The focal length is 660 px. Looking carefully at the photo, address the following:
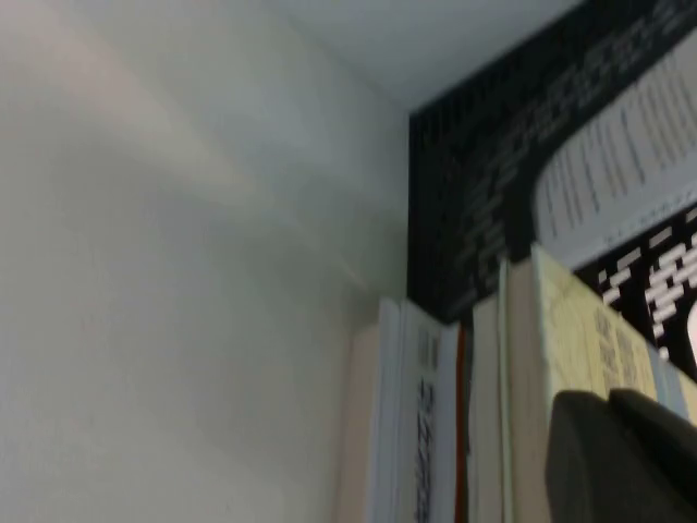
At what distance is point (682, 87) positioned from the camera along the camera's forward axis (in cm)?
39.6

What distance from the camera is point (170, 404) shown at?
0.325 meters

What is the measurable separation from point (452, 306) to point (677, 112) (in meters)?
0.182

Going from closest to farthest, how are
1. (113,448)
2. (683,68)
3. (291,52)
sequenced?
1. (113,448)
2. (683,68)
3. (291,52)

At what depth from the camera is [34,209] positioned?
325 mm

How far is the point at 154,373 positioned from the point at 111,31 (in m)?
0.242

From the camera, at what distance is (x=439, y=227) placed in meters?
0.518

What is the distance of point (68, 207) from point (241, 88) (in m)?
0.206

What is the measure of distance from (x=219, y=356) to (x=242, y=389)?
2.2cm

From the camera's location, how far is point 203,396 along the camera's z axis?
0.341m

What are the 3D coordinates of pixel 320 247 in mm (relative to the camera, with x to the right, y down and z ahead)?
(-17, -16, 477)

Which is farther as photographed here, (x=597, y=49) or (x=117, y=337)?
(x=597, y=49)

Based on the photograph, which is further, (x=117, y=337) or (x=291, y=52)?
(x=291, y=52)

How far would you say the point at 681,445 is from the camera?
3.52 inches

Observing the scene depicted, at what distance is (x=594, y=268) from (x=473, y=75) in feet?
0.859

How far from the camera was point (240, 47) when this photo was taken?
52.8 centimetres

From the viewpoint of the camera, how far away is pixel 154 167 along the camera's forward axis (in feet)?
1.307

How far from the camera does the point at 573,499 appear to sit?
0.098m

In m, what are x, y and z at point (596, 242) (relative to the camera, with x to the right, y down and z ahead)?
(0.148, -0.016, 0.390)

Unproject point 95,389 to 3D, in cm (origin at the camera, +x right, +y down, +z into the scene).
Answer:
(-11.3, 5.4, 30.1)

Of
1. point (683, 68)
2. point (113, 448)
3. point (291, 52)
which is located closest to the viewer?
point (113, 448)

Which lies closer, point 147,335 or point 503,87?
point 147,335
